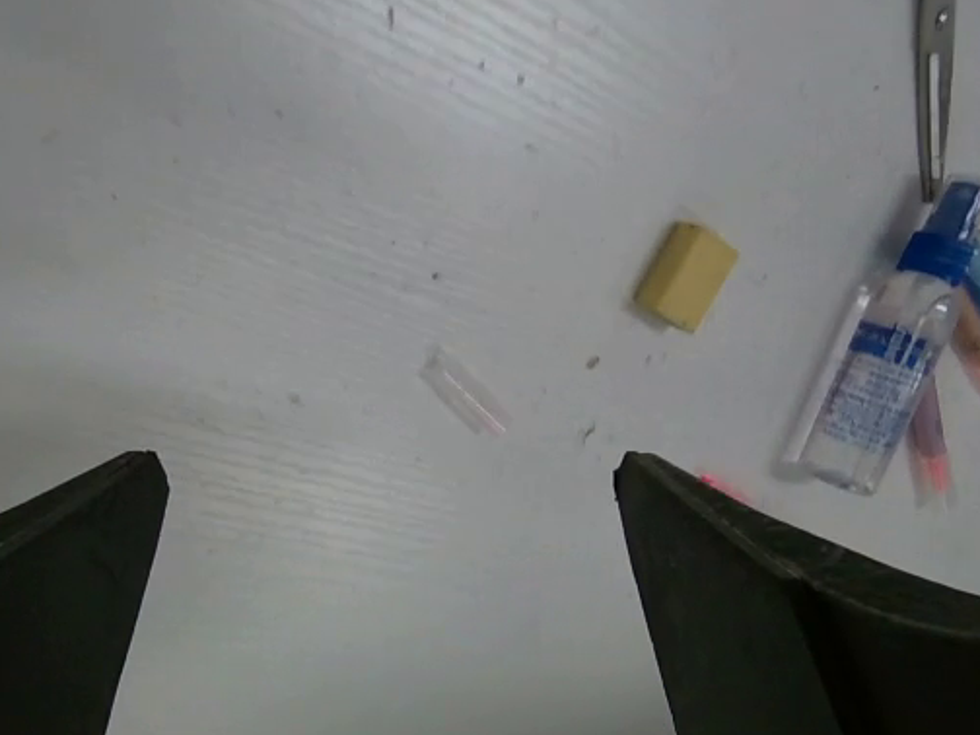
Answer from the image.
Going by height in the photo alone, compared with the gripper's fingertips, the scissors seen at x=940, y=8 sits higher.
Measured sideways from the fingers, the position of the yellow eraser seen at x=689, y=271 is 9.8 centimetres to the right.
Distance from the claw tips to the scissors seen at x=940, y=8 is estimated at 28.0 centimetres.
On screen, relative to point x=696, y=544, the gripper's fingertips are higher.
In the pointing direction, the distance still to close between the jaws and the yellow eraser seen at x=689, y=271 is 11.1 centimetres.
